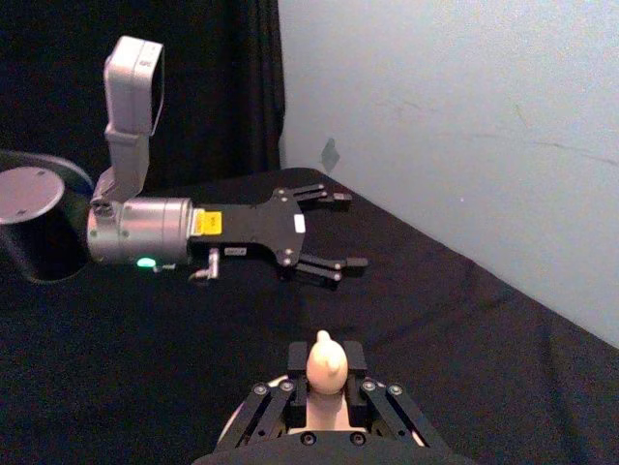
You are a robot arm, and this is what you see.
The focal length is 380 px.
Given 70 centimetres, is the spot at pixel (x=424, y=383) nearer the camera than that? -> yes
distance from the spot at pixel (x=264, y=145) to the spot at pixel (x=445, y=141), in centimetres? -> 51.3 centimetres
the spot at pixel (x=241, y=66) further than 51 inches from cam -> no
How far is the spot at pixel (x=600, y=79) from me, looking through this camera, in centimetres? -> 35.0 centimetres
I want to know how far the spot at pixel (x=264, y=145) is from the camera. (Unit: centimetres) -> 93.4 centimetres
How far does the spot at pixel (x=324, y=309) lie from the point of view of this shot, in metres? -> 0.435 metres
